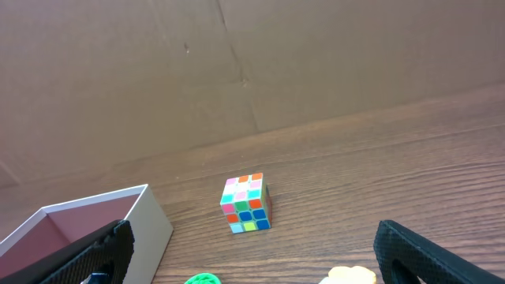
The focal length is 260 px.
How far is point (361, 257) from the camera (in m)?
0.273
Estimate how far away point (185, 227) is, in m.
0.403
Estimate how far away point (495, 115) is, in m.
0.425
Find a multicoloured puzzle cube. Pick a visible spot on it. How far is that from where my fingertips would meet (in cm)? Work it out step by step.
Where the fingertips would meet: pixel (249, 234), depth ≈ 9.5 cm
Multicoloured puzzle cube: pixel (246, 202), depth ≈ 33.1 cm
Ahead = object depth - fingertip depth = 33.1 - 9.5 = 23.6 cm
Right of the fingertips ≈ -0.5 cm
Down from the fingertips ≈ 4.5 cm
Distance = sqrt(ahead^2 + right^2 + down^2) = sqrt(23.6^2 + (-0.5)^2 + 4.5^2) = 24.0 cm
